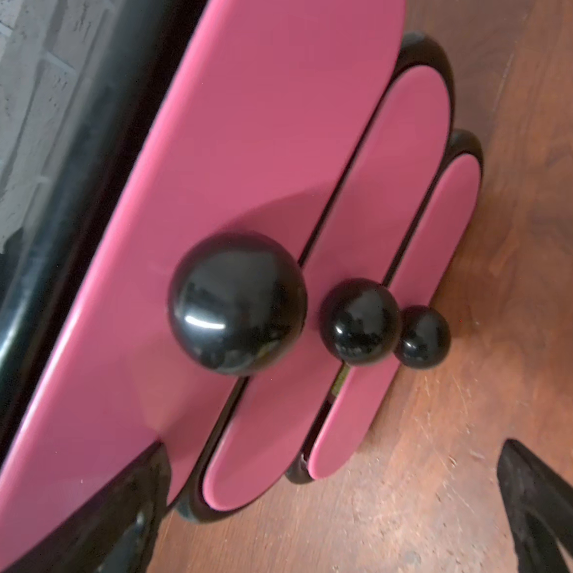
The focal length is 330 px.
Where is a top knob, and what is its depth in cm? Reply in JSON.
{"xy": [237, 304], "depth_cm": 6.8}
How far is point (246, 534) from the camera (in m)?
0.24
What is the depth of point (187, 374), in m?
0.09
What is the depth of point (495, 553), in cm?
15.6
